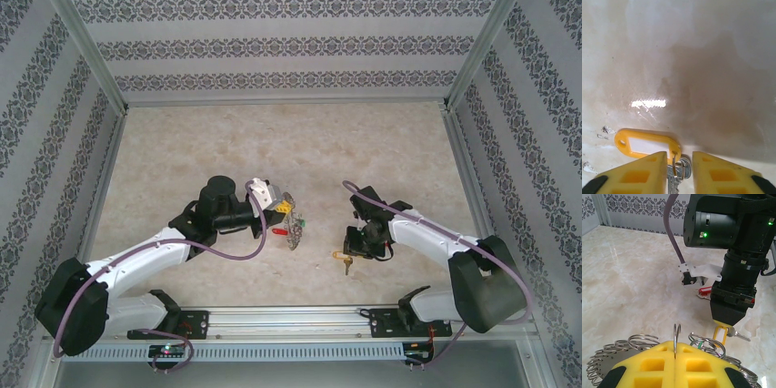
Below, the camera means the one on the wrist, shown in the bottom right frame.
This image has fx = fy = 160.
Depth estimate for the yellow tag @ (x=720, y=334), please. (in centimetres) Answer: Measured from the camera, the yellow tag @ (x=720, y=334) is 29.5 cm away.
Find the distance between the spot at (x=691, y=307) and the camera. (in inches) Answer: Measured from the camera, the spot at (x=691, y=307) is 14.3 in away.
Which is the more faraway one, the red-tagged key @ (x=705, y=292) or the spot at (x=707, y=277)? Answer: Between the red-tagged key @ (x=705, y=292) and the spot at (x=707, y=277), the more distant from the lens is the red-tagged key @ (x=705, y=292).
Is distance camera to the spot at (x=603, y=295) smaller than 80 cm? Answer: Yes
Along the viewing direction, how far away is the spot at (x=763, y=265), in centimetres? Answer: The distance between the lens and the spot at (x=763, y=265) is 22.5 cm.
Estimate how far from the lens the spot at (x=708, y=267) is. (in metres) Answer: In this image, the depth of the spot at (x=708, y=267) is roughly 0.265 m.
